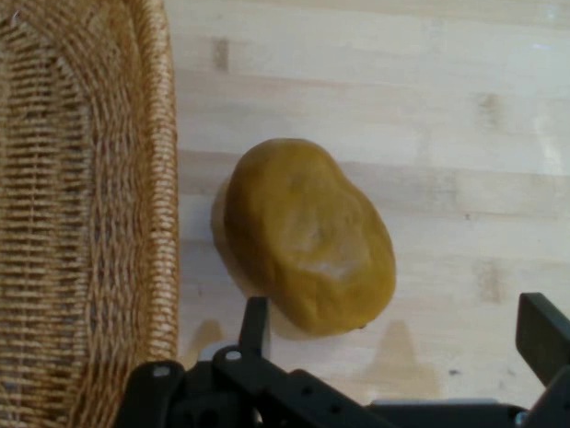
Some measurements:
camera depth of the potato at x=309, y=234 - 8.8 inches
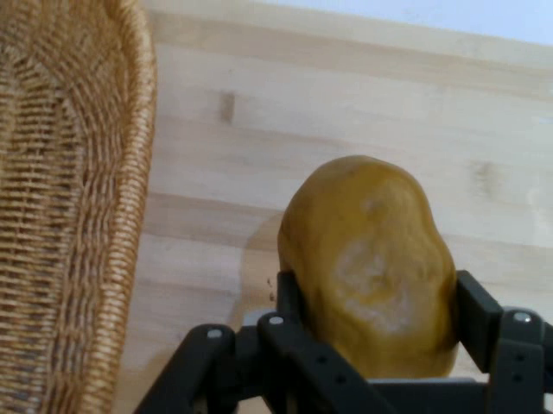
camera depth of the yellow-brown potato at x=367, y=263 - 6.2 inches
